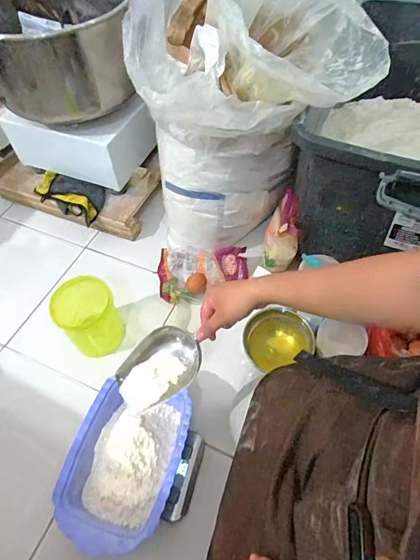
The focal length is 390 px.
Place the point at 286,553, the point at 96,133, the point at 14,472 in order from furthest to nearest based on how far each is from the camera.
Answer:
the point at 96,133 → the point at 14,472 → the point at 286,553

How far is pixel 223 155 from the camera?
0.75m

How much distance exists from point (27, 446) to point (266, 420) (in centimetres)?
46.8

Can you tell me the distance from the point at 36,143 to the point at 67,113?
161 millimetres

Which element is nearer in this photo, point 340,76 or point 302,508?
point 302,508

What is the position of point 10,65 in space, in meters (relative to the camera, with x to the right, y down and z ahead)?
(-0.401, -0.437, 0.753)

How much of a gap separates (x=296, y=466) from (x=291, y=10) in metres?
0.69

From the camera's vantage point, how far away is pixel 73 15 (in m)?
0.83

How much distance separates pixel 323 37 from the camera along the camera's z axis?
0.63 meters

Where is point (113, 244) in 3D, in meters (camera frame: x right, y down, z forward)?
(-0.253, -0.101, 1.025)

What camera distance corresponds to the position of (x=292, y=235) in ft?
2.65

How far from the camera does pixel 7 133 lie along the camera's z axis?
963mm

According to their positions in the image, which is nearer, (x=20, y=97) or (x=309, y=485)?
(x=309, y=485)

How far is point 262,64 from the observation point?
490 millimetres

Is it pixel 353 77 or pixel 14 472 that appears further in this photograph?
pixel 14 472

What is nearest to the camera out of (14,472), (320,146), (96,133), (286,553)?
(286,553)

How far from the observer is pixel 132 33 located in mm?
576

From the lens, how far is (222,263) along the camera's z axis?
89.7cm

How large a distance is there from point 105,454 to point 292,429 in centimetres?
33.7

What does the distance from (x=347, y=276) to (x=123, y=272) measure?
613 millimetres

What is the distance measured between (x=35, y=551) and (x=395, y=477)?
2.002ft

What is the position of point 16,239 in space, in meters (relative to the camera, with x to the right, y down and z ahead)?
(-0.517, -0.116, 1.052)

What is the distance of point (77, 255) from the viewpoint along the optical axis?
989 millimetres
